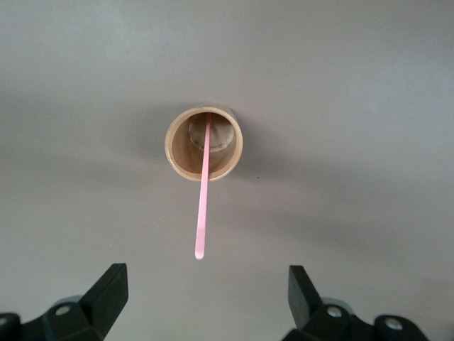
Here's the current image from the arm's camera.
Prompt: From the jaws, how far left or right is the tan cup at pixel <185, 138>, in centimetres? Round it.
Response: 5 left

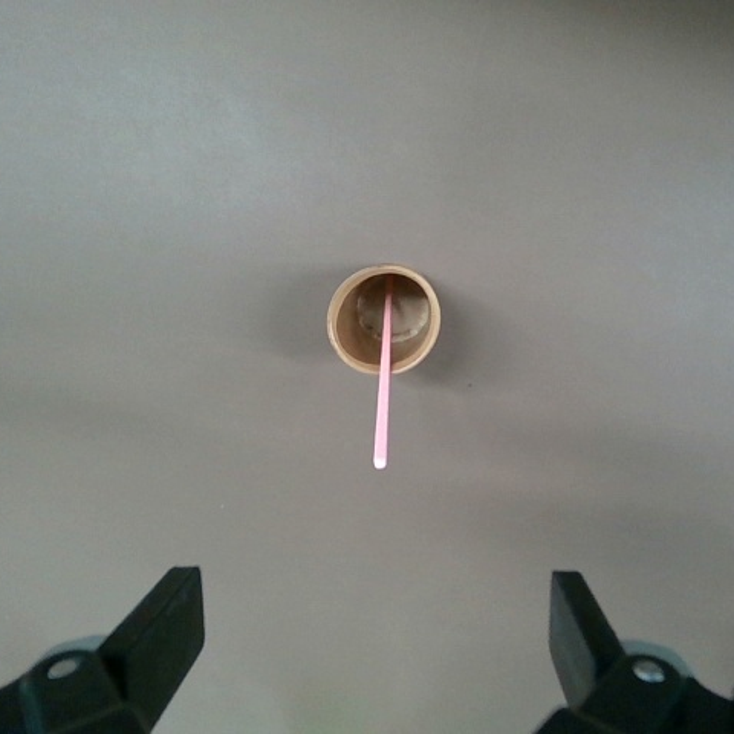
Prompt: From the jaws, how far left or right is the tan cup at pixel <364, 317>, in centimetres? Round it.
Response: 4 left

